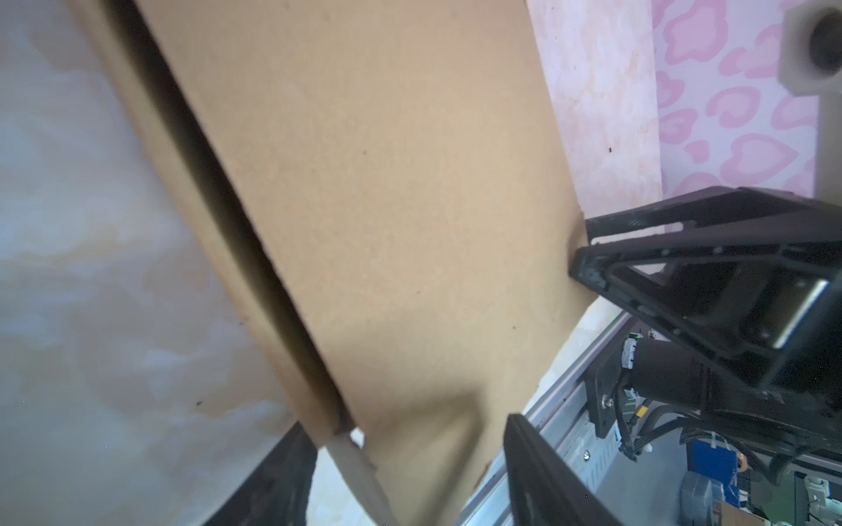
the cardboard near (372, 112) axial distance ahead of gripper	0.020 metres
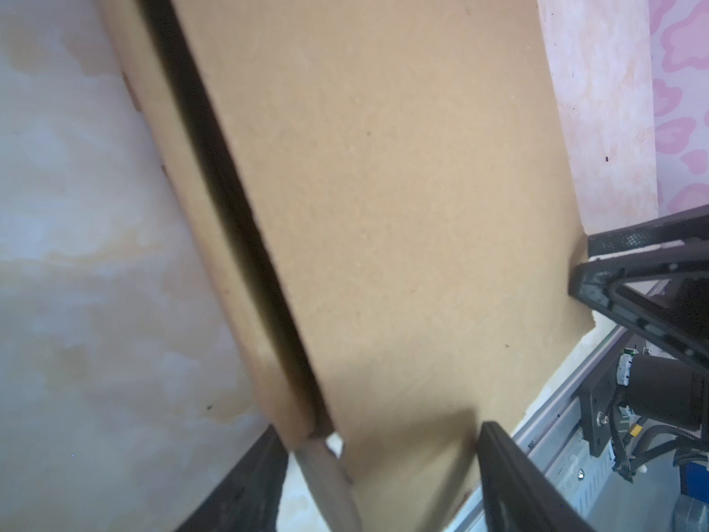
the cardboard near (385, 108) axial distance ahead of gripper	0.025 metres
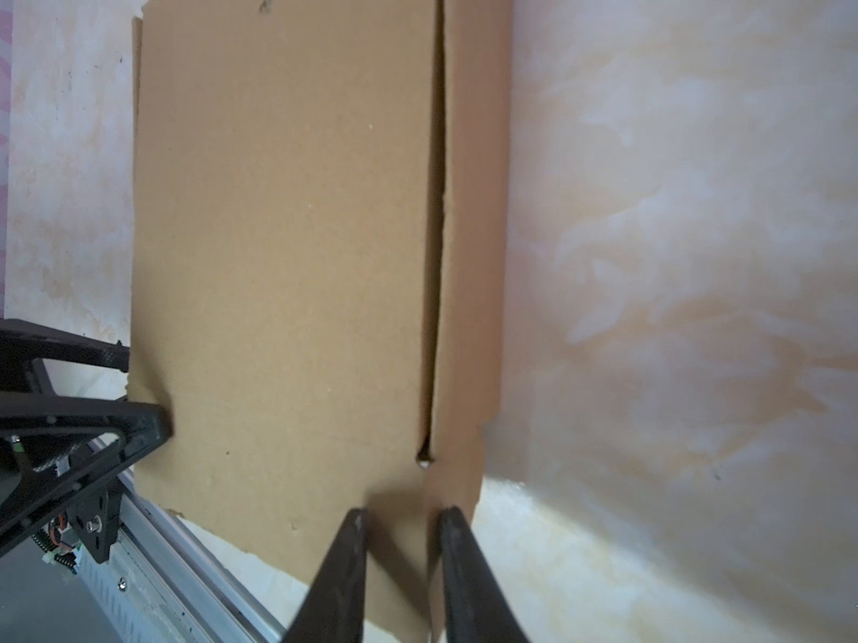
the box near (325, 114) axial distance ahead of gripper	0.059 metres
